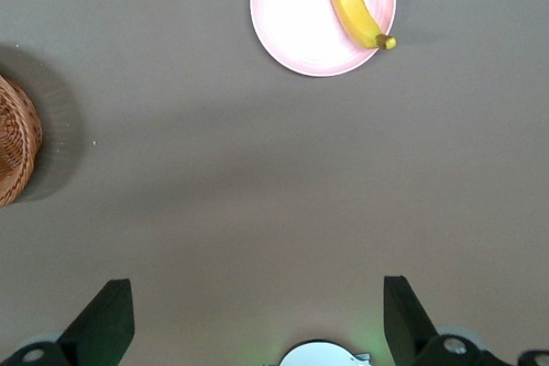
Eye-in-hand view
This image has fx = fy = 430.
1. how much to nudge the hand left or right for the yellow banana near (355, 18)
104 mm to the right
2. Estimate how far from the lens the yellow banana is.
551 mm
